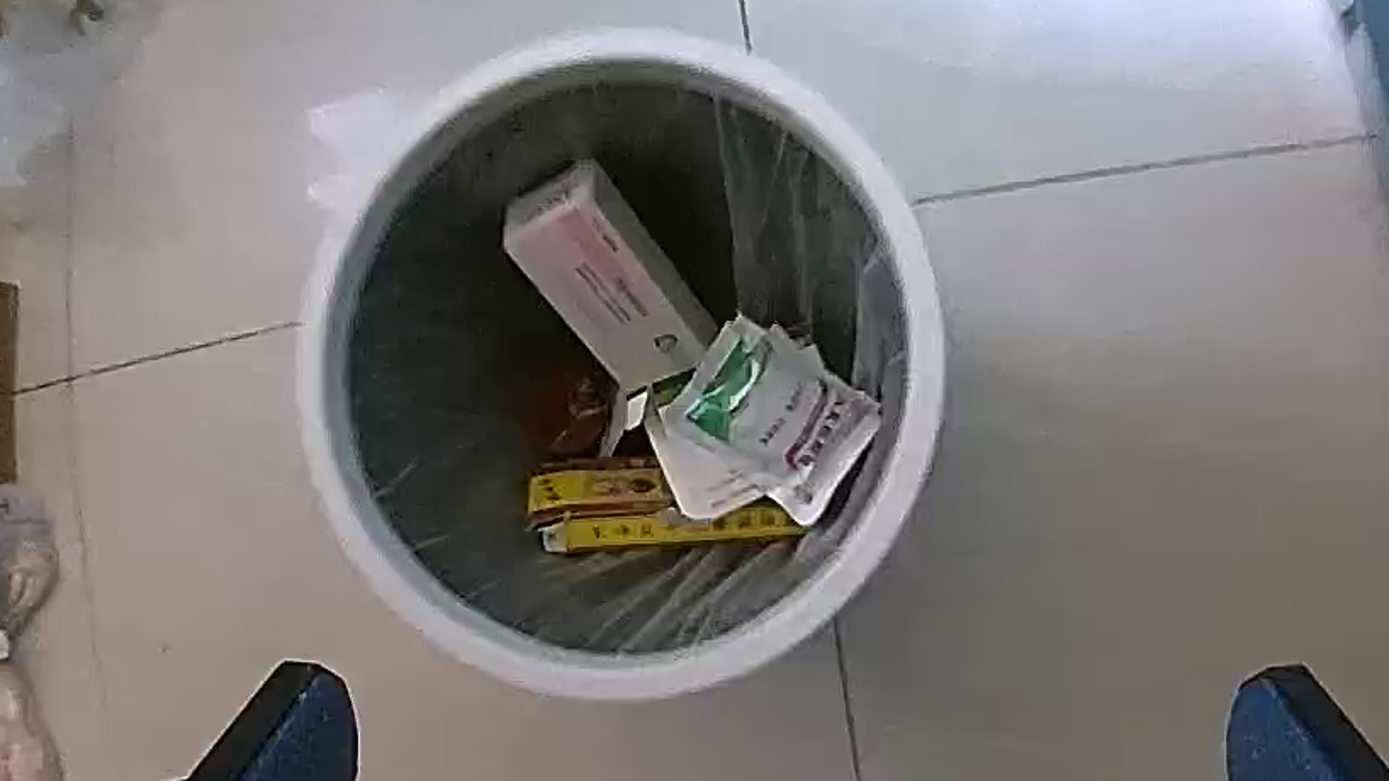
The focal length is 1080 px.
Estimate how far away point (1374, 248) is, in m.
0.563
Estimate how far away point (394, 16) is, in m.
0.673
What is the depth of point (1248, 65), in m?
0.583
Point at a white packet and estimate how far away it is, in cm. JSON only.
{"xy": [771, 420], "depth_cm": 45.1}
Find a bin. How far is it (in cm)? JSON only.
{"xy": [899, 411], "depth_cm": 36.3}
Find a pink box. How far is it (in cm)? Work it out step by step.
Location: (601, 267)
Opposite edges: (560, 317), (657, 245)
Span in pixels = sqrt((657 - 560)**2 + (317 - 245)**2) = 121 px
True span ~ 5.2 cm
Depth = focal length * true span / span in pixels = 1080 * 5.2 / 121 = 46.4 cm
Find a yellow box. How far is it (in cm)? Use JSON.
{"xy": [652, 522], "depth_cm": 47.8}
